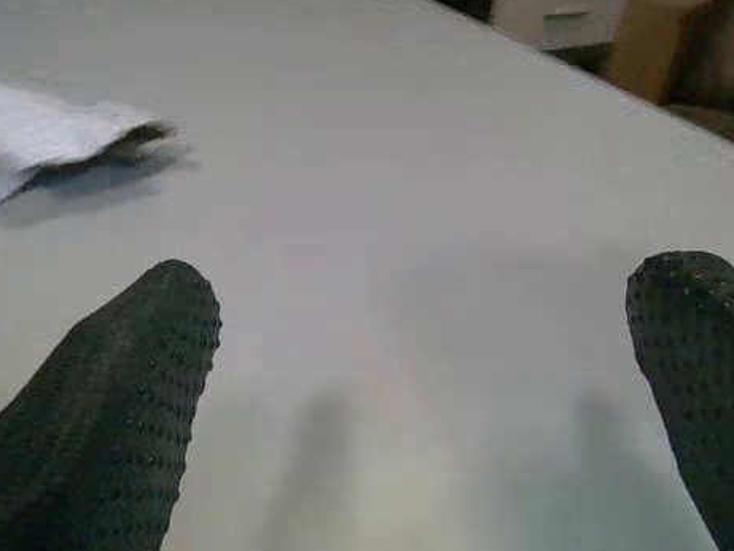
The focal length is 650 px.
Depth of the spot at (378, 526) from the viewer?
15.0 centimetres
Which one's further back, the spot at (191, 276) or the spot at (331, 454)?
The spot at (331, 454)
How far do you reckon the spot at (699, 484) is from the spot at (331, 454)?
9.9 centimetres
Is the spot at (699, 484) more than 10 centimetres from where the picture was taken?
No
